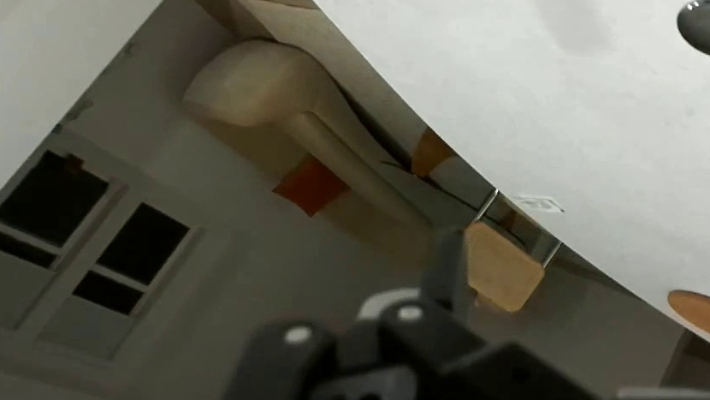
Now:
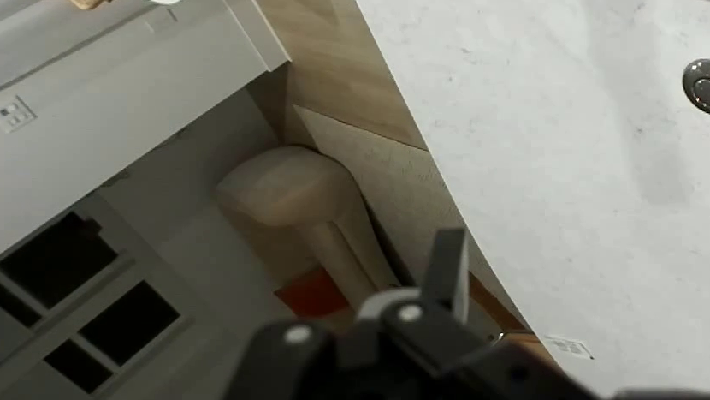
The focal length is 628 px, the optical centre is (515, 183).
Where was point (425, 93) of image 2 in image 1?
out of view
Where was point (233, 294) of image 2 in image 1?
[233, 199]
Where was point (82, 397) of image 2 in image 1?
[122, 319]
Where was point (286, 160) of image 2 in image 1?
[246, 57]
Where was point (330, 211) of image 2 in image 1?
[304, 100]
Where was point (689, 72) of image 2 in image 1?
out of view
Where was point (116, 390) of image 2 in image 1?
[151, 307]
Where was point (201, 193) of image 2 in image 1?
[170, 107]
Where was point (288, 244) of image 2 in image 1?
[272, 141]
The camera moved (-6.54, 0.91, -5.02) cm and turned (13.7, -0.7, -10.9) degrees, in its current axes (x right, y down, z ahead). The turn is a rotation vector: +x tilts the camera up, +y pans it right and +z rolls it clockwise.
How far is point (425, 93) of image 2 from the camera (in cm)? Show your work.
Match in image 1: out of view, so can't triangulate
Depth ≈ 73.5 cm
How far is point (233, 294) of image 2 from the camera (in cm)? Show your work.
Match in image 1: (233, 199)
Lens distortion: small
Without the rotation = (233, 199) rotated by (-13.7, 0.7, 10.9) degrees = (223, 297)
Parallax in x = 223 - 233 = -10 px
Pixels from centre = 223 - 515 = -292 px
Depth = (focal length · move right - pixels from centre · move ahead) / parallax = (628 · (-6.54) - (-292) · (-5.02)) / (-10) = (-4107.12 - 1465.84) / (-10) = -5572.96 / (-10) = 557.3 cm
